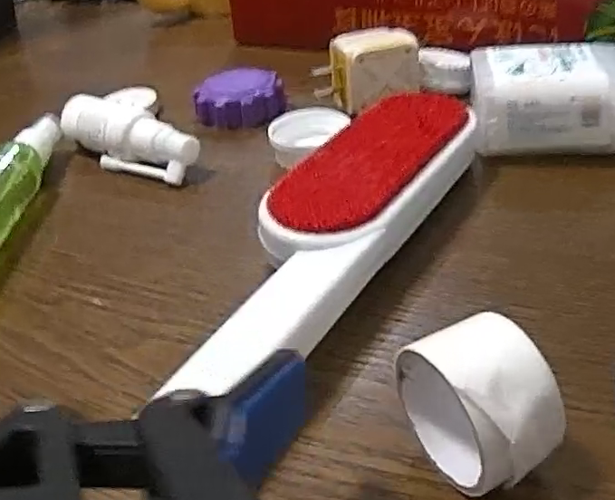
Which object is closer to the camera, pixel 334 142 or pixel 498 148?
pixel 334 142

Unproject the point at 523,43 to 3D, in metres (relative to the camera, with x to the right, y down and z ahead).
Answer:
(0.132, -0.129, 0.390)

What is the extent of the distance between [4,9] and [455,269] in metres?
0.575

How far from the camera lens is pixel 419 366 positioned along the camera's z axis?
0.171 m

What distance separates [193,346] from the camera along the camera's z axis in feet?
0.769

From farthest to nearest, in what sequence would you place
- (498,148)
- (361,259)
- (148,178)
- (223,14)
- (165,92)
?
(223,14) > (165,92) > (148,178) > (498,148) > (361,259)

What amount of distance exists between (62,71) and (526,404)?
0.462 m

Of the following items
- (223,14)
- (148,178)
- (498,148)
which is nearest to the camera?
(498,148)

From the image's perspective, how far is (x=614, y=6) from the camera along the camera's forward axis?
35.0cm

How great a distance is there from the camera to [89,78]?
1.561ft

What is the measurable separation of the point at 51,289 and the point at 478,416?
19.2cm

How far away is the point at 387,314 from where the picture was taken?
236 mm

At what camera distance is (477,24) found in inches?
15.62

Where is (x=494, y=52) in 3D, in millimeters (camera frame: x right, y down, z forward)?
(93, -102, 326)

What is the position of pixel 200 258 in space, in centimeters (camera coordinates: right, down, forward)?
(-4.4, 0.4, 27.6)

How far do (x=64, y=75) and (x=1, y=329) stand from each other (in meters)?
0.294

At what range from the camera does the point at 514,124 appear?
29.9 cm

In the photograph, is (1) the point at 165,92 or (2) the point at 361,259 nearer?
(2) the point at 361,259

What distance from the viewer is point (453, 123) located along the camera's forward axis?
29.0cm

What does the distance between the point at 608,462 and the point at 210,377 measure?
11.5cm

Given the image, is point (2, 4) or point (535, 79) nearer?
point (535, 79)

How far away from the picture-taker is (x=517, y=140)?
0.303 m

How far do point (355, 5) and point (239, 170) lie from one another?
0.167 metres
